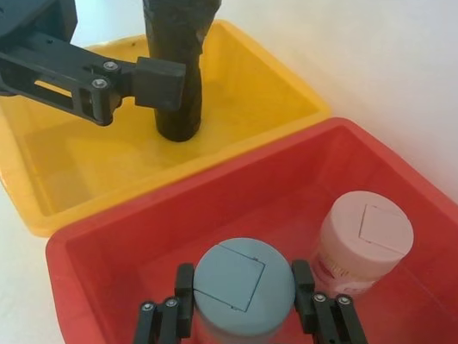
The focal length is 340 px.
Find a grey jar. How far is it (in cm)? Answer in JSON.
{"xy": [243, 287], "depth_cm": 16.4}
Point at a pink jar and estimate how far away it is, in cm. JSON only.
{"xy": [364, 241], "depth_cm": 19.3}
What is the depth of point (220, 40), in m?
0.365
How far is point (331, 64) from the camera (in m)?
0.328
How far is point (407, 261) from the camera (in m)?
0.270
